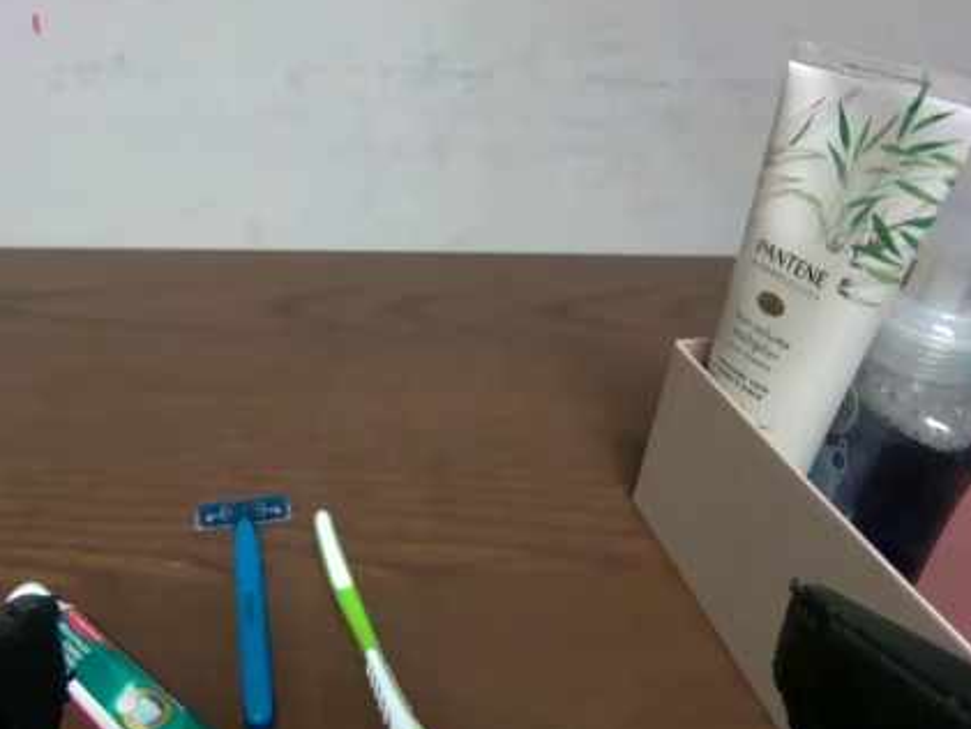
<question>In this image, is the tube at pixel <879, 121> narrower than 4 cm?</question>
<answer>nope</answer>
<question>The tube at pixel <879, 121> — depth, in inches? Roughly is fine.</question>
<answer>9 in</answer>
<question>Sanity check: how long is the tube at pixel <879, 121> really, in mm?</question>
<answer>124 mm</answer>
